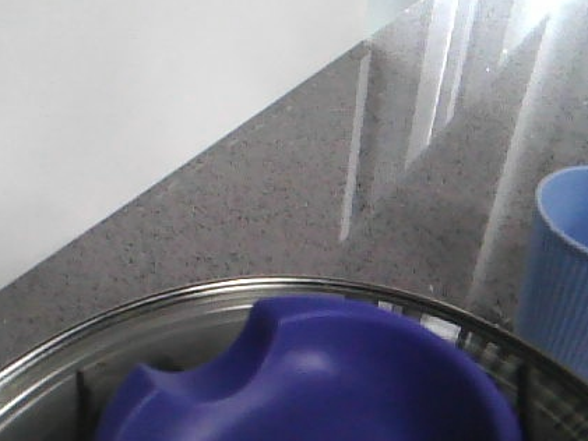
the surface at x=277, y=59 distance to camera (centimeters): 58.2
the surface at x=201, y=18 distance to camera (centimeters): 47.7
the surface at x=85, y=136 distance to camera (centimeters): 43.1
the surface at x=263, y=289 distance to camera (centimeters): 19.7
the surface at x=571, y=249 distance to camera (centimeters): 29.9
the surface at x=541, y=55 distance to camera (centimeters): 74.0
